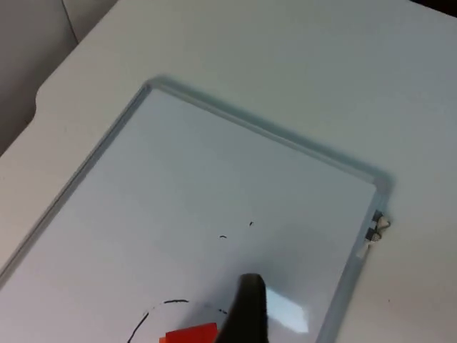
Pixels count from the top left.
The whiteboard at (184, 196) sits 58.8cm from the camera.
